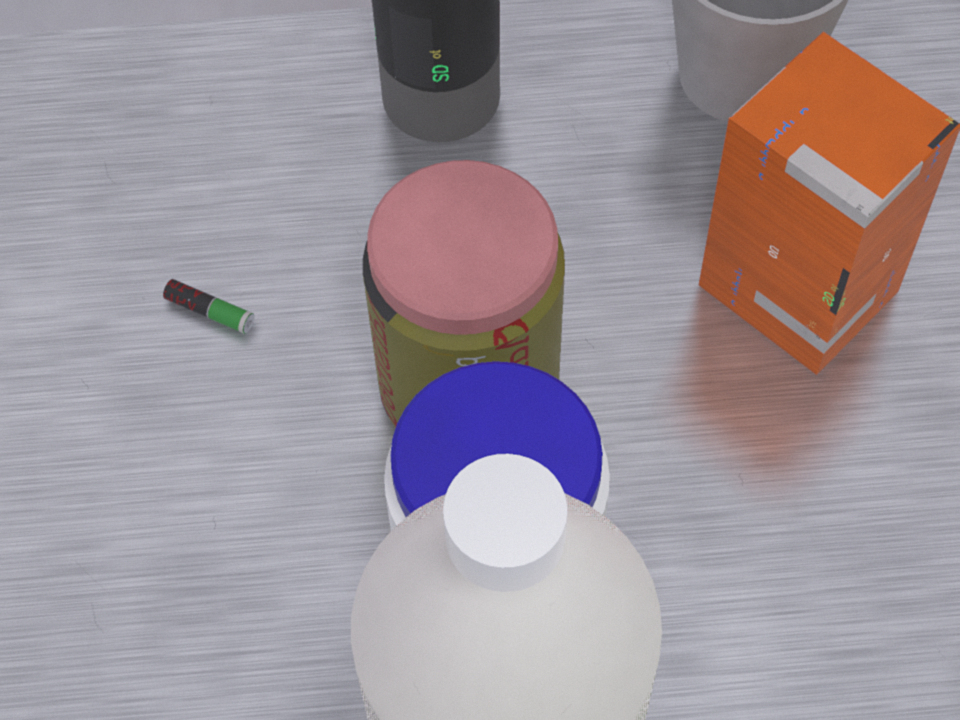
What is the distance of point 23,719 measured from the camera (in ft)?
2.334

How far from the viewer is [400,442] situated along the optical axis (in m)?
0.600

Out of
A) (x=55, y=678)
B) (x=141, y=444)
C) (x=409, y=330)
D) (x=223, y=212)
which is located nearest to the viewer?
(x=409, y=330)

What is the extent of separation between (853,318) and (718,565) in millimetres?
128

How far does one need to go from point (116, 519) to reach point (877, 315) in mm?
361

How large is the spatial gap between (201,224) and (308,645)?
22.4 centimetres

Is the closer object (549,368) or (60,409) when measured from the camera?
(549,368)

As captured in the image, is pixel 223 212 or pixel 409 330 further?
pixel 223 212

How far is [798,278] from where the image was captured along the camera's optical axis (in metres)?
0.739

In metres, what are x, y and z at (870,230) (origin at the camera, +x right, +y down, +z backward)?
(0.157, -0.052, -0.688)

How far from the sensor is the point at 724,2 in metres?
0.868

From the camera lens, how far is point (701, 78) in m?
0.833

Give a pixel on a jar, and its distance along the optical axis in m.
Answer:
(461,277), 0.667 m

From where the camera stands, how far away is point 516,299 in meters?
0.662

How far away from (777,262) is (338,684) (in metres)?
0.261

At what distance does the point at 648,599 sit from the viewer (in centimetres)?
47.9

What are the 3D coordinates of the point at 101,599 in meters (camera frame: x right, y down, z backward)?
(-0.163, 0.103, -0.737)

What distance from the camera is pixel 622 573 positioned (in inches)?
18.41
